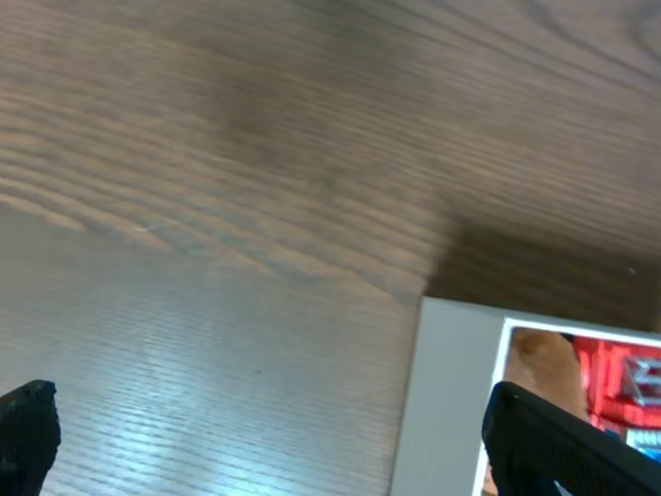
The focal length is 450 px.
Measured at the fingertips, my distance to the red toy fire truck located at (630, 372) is 28.6 centimeters.
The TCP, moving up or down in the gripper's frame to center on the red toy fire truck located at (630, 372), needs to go 11.4 centimeters down.
